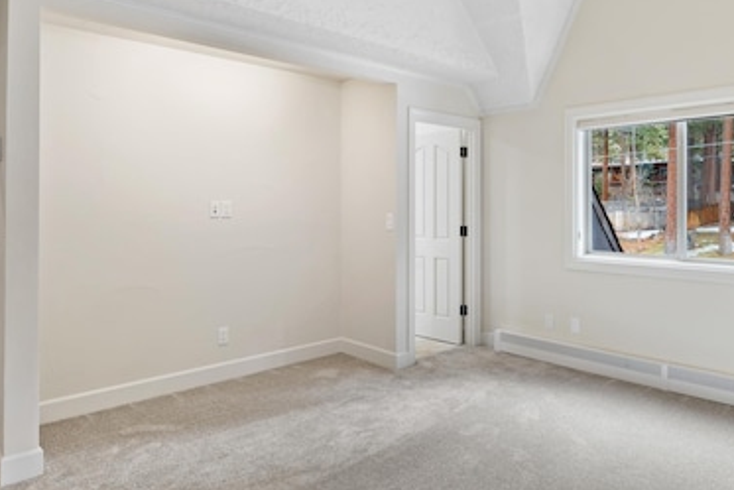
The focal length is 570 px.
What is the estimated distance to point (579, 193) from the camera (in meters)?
4.46

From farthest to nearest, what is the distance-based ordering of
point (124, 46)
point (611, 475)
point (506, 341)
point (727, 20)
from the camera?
point (506, 341), point (124, 46), point (727, 20), point (611, 475)

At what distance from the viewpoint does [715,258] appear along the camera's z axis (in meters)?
3.73

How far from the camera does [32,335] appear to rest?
304cm

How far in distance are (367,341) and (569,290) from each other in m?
1.74

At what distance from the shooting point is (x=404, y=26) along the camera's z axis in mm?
3818

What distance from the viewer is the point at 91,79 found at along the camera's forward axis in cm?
386

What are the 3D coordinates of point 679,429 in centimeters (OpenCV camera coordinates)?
(182, 107, 312)

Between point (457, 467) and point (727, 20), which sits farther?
point (727, 20)

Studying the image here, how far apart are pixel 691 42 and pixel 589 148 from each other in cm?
116

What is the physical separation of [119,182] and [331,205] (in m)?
1.71

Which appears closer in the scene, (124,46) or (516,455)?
(516,455)

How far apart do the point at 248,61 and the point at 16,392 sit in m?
2.66

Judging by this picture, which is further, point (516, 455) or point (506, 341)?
point (506, 341)

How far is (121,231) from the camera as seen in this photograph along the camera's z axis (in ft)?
13.3

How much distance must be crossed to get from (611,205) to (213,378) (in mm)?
3361

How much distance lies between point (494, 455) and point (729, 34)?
3.00m

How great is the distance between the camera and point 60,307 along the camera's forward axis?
12.6 feet

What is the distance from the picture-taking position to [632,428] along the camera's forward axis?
10.5ft

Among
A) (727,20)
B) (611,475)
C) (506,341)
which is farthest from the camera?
(506,341)

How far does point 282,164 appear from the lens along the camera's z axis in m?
4.77

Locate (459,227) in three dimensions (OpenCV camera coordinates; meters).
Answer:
(0.87, -0.17, 5.17)

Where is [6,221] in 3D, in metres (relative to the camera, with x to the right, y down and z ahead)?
(-1.66, -0.12, 2.96)
